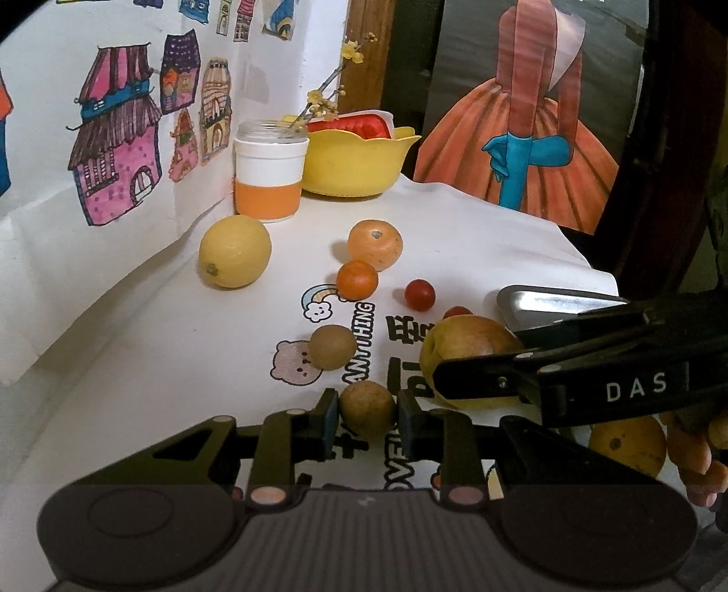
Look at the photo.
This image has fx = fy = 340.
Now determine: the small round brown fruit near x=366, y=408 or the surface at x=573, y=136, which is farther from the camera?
surface at x=573, y=136
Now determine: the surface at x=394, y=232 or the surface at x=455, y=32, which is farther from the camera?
surface at x=455, y=32
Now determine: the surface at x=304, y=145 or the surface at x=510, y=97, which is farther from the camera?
surface at x=510, y=97
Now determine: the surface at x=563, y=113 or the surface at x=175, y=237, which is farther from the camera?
surface at x=563, y=113
